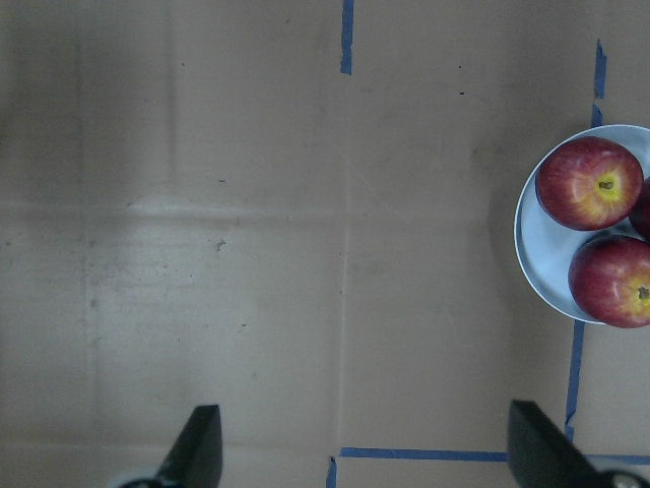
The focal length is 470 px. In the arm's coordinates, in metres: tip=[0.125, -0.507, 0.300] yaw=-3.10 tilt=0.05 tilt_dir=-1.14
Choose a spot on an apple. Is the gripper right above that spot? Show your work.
Apple: at (590, 180)
Spot straight below the gripper: (346, 289)
Offset right in the image ≈ 0.196 m
Offset up in the image ≈ 0.096 m
Image right, in the arm's axes = (cos(yaw), sin(yaw)) = (cos(-3.10), sin(-3.10)) = (-0.999, -0.042)
Image up, in the arm's axes = (-sin(yaw), cos(yaw)) = (0.042, -0.999)
Move = offset right × image right + offset up × image up = 0.196 × (-0.999, -0.042) + 0.096 × (0.042, -0.999) = (-0.192, -0.104) m
Target = tip + move = (0.125, -0.507) + (-0.192, -0.104) = (-0.067, -0.611) m
Length of the move = √((-0.192)² + (-0.104)²) = 0.218 m
Lined up (within 0.02 m)? 0.218 ≥ 0.02, so no
